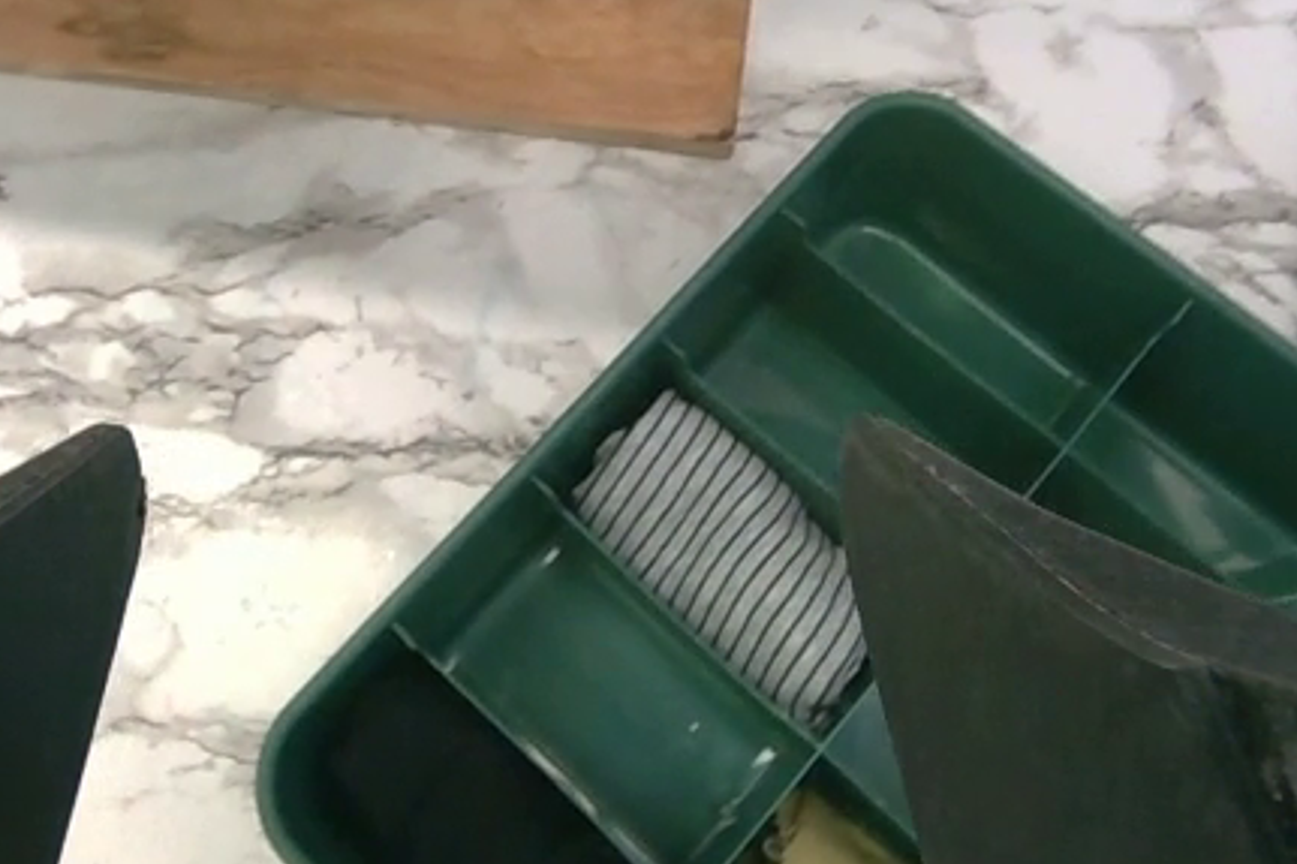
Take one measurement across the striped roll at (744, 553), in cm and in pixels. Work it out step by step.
Physical span ≈ 5.4 cm
Edges: (684, 619), (798, 496)
Apparent span = sqrt((798 - 684)^2 + (619 - 496)^2) = 168 px
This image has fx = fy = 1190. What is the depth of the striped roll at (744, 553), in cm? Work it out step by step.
Distance = focal length * physical span / apparent span = 1190 * 5.4 / 168 = 38.2 cm
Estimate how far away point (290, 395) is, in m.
0.453
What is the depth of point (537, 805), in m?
0.343
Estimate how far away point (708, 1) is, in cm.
48.8
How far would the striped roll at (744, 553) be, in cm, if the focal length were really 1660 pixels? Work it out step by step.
Distance = focal length * physical span / apparent span = 1660 * 5.4 / 168 = 53.4 cm
